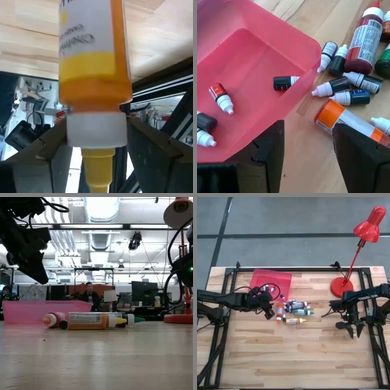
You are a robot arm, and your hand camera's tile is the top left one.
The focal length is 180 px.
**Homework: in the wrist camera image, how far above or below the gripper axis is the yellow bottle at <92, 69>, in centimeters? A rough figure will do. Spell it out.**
Up four centimetres.

